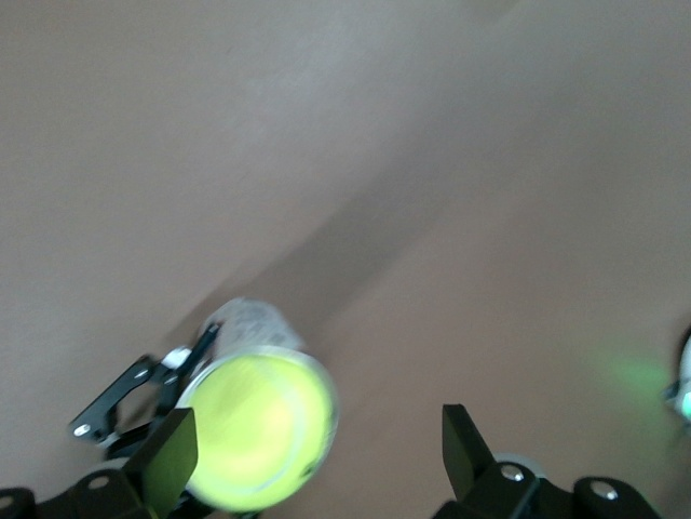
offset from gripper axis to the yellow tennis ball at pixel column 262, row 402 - left: 0.03 m; down: 0.02 m
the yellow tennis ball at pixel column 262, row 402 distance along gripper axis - 0.06 m
